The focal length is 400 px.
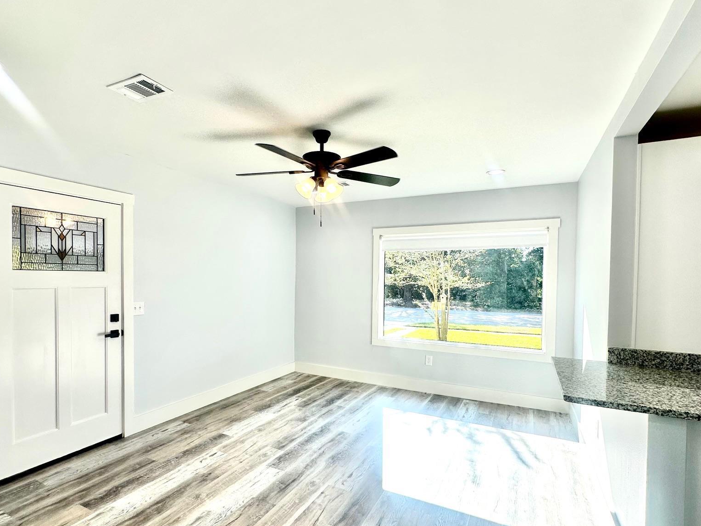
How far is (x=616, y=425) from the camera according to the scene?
231 centimetres

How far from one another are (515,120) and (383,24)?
1345 millimetres

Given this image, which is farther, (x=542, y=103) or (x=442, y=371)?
(x=442, y=371)

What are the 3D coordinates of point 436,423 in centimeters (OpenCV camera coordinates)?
(81, 155, 381)

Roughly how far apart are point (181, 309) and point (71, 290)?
3.53 ft

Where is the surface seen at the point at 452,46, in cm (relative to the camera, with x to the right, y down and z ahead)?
(44, -95, 184)

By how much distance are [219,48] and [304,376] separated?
14.3ft

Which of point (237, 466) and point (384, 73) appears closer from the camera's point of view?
point (384, 73)

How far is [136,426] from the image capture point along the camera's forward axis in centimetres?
337

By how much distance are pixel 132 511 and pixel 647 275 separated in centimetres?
320

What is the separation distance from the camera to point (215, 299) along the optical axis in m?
4.29

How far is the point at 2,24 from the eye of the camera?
1612 millimetres

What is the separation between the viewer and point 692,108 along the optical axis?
2311 millimetres

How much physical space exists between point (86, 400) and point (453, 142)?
3.47m

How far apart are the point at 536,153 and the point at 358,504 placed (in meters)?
2.93

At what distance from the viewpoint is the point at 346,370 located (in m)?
5.29

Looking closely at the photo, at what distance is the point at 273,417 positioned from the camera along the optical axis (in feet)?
12.5

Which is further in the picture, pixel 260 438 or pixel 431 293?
pixel 431 293

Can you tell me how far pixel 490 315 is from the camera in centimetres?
474

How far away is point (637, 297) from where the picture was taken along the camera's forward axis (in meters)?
2.20

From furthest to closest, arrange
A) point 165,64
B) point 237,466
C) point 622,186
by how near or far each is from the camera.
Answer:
point 237,466
point 622,186
point 165,64

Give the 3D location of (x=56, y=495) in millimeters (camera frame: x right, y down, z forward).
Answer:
(-1881, 1487, 2377)

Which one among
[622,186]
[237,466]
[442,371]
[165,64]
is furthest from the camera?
[442,371]
